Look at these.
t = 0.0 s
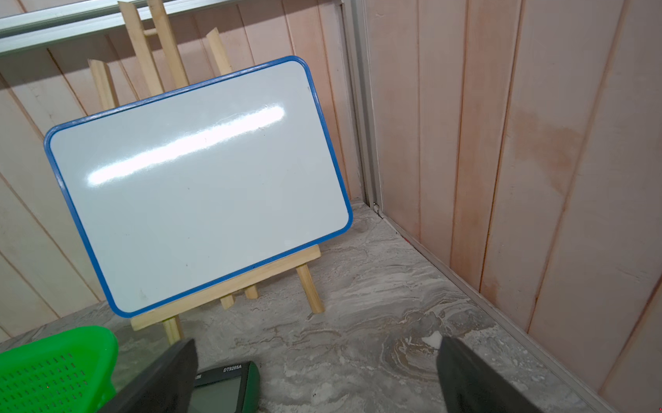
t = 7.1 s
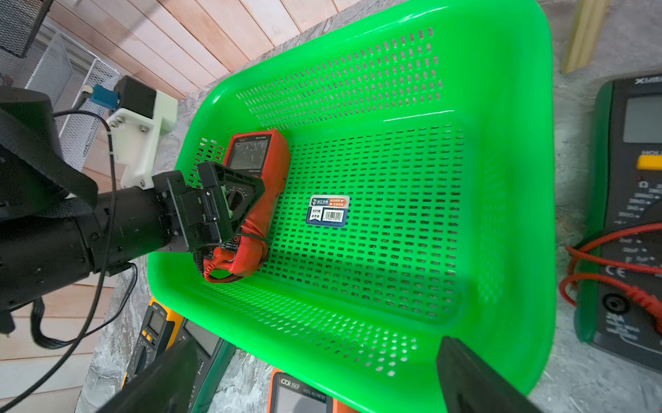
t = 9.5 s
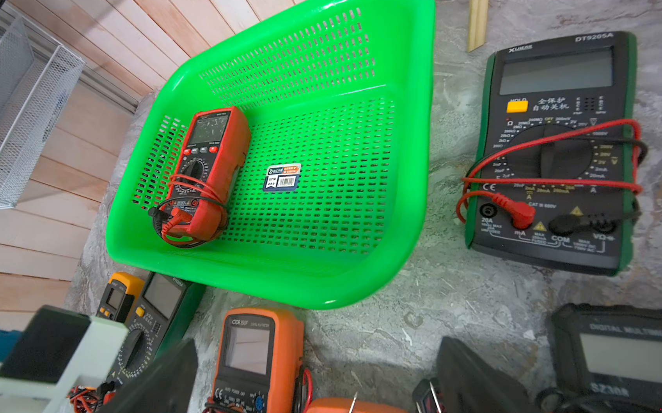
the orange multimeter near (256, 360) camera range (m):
0.22
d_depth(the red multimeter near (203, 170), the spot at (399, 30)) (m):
0.08
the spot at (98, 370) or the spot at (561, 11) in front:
spot at (98, 370)
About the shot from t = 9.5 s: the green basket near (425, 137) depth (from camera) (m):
0.16
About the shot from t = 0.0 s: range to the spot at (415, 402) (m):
0.25
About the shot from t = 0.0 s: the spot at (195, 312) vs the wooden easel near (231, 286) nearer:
wooden easel near (231, 286)
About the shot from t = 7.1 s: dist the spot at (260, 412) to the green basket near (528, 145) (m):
0.33
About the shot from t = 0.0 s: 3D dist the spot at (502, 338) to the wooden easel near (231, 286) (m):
0.31
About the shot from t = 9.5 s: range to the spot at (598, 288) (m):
0.18
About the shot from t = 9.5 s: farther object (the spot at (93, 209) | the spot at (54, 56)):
spot at (93, 209)
